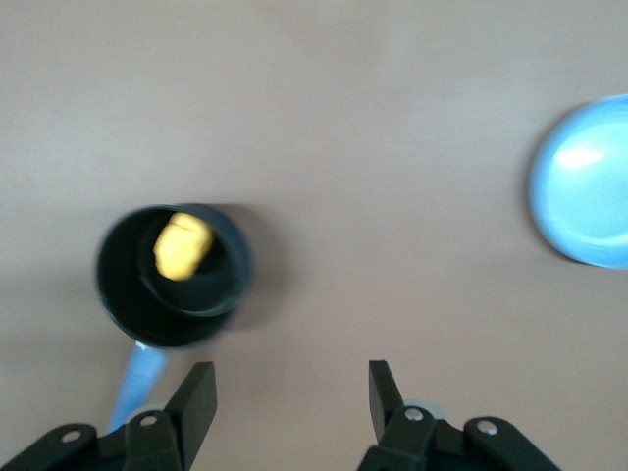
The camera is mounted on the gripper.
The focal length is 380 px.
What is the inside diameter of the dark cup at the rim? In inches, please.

6.1 in

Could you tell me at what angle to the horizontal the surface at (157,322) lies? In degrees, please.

83 degrees

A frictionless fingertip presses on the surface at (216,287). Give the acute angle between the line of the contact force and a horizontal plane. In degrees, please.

86 degrees

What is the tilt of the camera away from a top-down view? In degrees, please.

11 degrees

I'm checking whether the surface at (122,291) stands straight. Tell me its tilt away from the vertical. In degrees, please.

5 degrees

